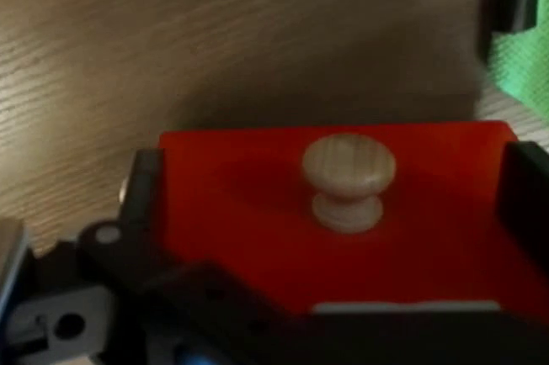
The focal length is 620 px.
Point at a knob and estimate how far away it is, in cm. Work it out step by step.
Location: (349, 166)
Edges: (349, 134), (349, 233)
Span in pixels = 233 - 134 = 99 px
True span ≈ 2.7 cm
Distance from the camera = focal length * true span / span in pixels = 620 * 2.7 / 99 = 16.9 cm
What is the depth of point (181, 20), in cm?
21.1
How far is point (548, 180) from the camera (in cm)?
13.8
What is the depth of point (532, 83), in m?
0.20
